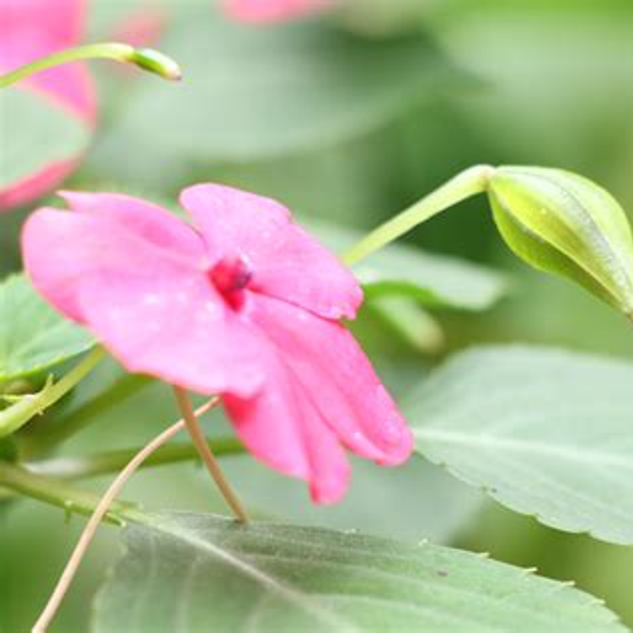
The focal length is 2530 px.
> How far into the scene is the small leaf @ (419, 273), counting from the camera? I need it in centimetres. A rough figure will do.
30 cm
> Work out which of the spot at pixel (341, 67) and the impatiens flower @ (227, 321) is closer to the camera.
The impatiens flower @ (227, 321)
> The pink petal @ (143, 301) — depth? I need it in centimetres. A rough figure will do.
21 cm
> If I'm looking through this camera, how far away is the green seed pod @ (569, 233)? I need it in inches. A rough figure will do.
9 in
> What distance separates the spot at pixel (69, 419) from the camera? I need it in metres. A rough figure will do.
0.25 m
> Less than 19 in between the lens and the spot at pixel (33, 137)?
Yep
